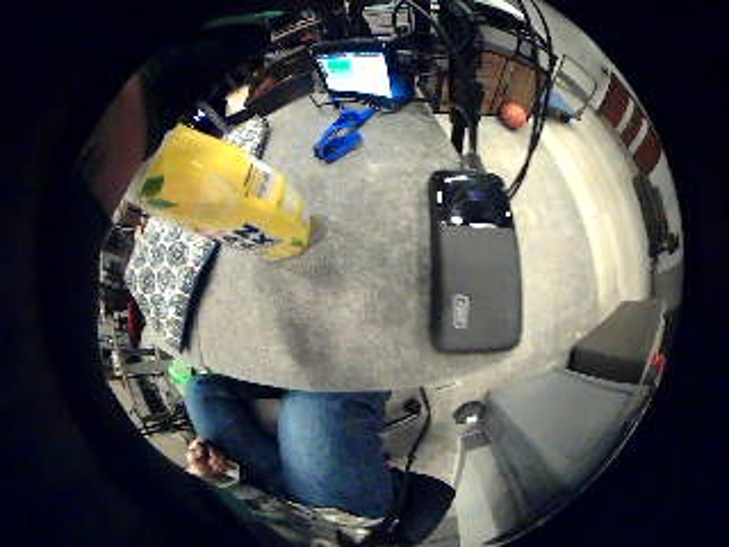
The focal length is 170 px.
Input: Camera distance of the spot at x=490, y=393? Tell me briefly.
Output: Depth: 561 mm.
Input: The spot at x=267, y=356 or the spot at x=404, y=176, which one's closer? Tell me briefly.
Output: That's the spot at x=267, y=356.
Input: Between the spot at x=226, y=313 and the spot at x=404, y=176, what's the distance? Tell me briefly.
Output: It's about 263 mm.
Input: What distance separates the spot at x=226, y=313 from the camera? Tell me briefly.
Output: Looks like 159 mm.
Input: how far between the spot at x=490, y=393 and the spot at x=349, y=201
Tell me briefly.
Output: It's about 972 mm.
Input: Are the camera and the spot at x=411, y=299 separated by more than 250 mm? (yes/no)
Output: no
